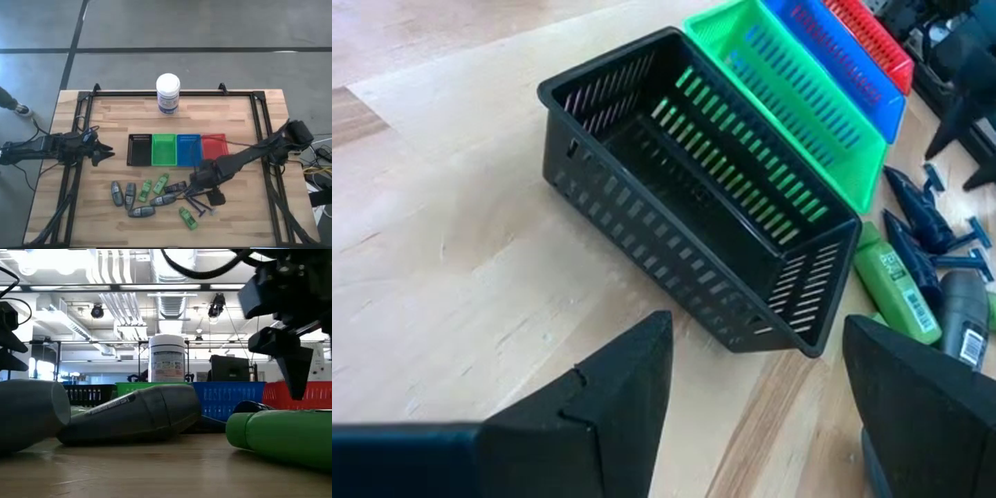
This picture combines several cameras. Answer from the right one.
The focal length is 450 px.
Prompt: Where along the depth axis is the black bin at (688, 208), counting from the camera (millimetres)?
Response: 271mm.

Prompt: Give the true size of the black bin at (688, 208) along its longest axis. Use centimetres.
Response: 16cm.

